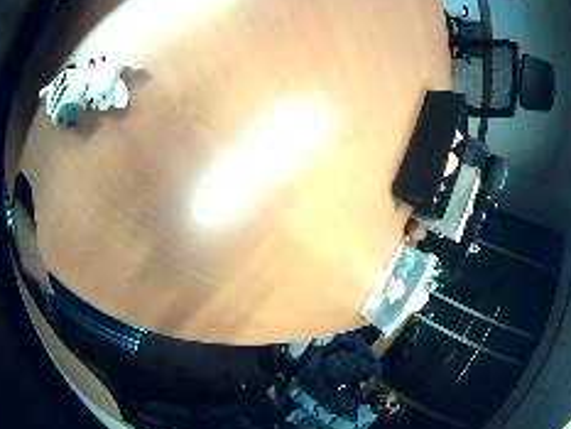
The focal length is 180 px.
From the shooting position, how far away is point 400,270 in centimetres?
74.8

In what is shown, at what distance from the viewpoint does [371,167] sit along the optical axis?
392 millimetres

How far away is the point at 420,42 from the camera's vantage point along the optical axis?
29.1 cm

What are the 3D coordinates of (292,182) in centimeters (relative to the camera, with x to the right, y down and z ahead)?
(1.1, -5.0, 29.2)

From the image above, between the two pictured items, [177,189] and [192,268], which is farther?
[192,268]

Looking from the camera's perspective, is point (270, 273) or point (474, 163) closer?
point (270, 273)

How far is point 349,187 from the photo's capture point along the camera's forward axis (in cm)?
37.5

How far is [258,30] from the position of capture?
0.159m

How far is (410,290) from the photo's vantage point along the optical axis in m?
0.686

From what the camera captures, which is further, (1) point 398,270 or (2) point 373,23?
(1) point 398,270

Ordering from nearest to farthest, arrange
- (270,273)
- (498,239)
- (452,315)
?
(270,273) → (498,239) → (452,315)

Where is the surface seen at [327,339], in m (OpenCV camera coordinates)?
(0.217, 0.815, 1.058)

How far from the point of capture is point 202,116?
186 mm

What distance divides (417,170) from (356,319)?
2.661ft

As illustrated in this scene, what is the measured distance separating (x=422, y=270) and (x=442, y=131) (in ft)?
2.036

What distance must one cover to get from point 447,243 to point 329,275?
3.136ft

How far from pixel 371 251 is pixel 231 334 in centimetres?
48.2

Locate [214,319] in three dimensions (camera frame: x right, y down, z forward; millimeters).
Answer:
(-141, 196, 323)

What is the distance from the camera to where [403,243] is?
778mm

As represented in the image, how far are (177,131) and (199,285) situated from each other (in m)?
0.220

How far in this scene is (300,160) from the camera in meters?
0.281

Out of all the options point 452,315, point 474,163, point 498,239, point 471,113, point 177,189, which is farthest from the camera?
point 452,315

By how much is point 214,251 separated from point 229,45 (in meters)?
0.266
